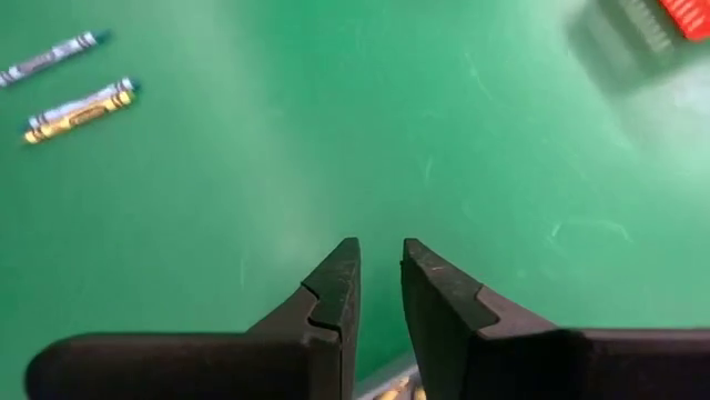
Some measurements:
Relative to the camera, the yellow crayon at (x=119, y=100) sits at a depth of 27 cm.
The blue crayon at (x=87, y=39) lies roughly 31 cm from the fingertips.
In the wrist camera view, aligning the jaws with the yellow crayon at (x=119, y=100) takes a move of 18 cm left and 3 cm up.
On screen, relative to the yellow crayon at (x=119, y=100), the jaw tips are lower.
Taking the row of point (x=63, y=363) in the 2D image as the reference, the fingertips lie above it.
